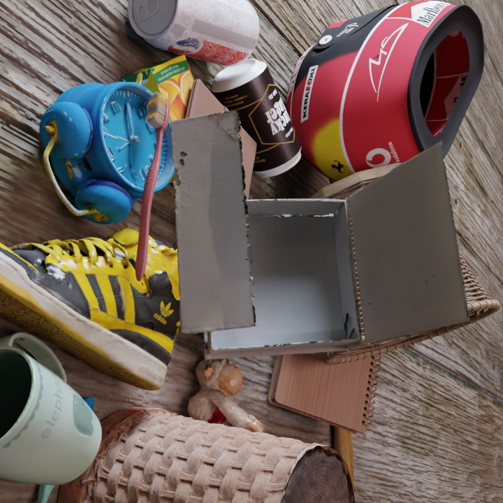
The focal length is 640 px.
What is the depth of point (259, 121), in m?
0.74
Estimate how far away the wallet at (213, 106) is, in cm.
68.7
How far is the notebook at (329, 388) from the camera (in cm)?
88.8
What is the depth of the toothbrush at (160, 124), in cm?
54.6
